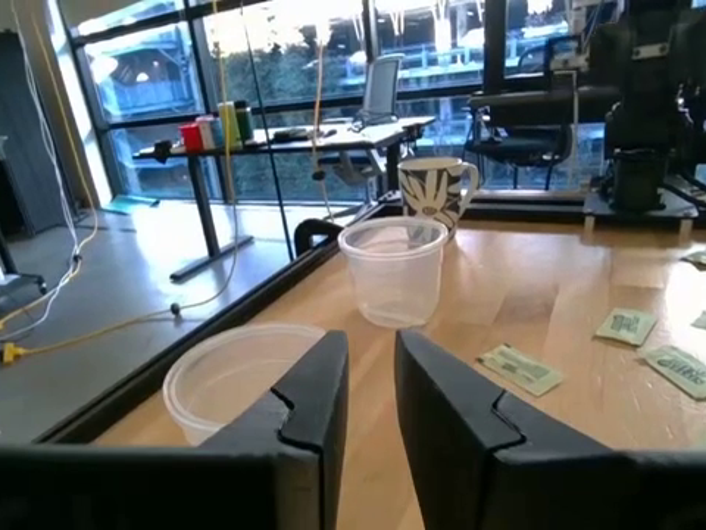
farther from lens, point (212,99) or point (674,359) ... Point (212,99)
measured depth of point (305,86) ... 3.57 m
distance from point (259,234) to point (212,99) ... 1.37 m
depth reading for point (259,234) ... 3.57 m
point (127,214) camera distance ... 4.57 m
